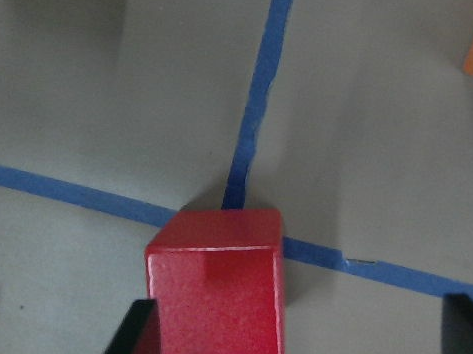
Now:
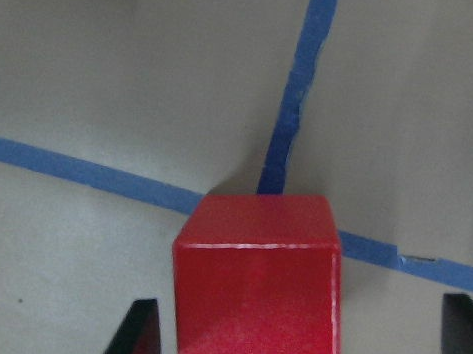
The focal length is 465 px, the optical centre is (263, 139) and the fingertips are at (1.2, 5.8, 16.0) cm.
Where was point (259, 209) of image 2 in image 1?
[221, 220]
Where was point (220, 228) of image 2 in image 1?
[186, 236]
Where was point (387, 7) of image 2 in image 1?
[323, 52]
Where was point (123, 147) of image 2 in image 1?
[108, 172]
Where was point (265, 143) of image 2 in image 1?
[227, 166]
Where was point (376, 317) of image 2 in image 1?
[327, 313]
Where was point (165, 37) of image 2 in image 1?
[141, 80]
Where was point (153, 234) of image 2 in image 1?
[135, 246]
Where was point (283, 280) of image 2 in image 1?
[236, 277]
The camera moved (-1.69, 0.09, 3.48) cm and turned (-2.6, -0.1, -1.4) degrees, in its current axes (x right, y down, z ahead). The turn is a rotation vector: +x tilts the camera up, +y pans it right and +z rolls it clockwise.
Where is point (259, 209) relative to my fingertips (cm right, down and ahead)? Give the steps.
Same point in image 1: (221, 220)
Lens distortion: small
Corrected for the turn = (221, 220) rotated by (2.6, 0.1, 1.4) degrees = (220, 197)
Disparity in x = 220 - 259 = -39 px
Pixels from centre = 220 - 263 = -43 px
Depth = (focal length * move right - pixels from centre * move ahead) / disparity = (465 * (-1.69) - (-43) * 3.48) / (-39) = (-785.85 - (-149.64)) / (-39) = -636.21 / (-39) = 16.3 cm
Right of the camera = (x - centre x) * depth / focal length = (259 - 263) * 16.3 / 465 = -0.1 cm
Down from the camera = (y - centre y) * depth / focal length = (209 - 139) * 16.3 / 465 = 2.5 cm
Offset = (right, down, depth) - fingertips = (-0.1, 2.5, 16.3) - (1.2, 5.8, 16.0) = (-1.3, -3.3, 0.3) cm
Is that point where the fingertips would close? no
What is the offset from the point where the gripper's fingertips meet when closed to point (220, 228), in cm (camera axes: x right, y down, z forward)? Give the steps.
Same point in image 1: (186, 236)
Lens distortion: small
Corrected for the turn = (186, 236) rotated by (2.6, 0.1, 1.4) degrees = (185, 212)
Disparity in x = 185 - 220 = -35 px
Pixels from centre = 185 - 263 = -78 px
Depth = (focal length * move right - pixels from centre * move ahead) / disparity = (465 * (-1.69) - (-78) * 3.48) / (-35) = (-785.85 - (-271.44)) / (-35) = -514.41 / (-35) = 14.7 cm
Right of the camera = (x - centre x) * depth / focal length = (220 - 263) * 14.7 / 465 = -1.4 cm
Down from the camera = (y - centre y) * depth / focal length = (228 - 139) * 14.7 / 465 = 2.8 cm
Offset = (right, down, depth) - fingertips = (-1.4, 2.8, 14.7) - (1.2, 5.8, 16.0) = (-2.6, -3.0, -1.3) cm
Is that point where the fingertips would close? no
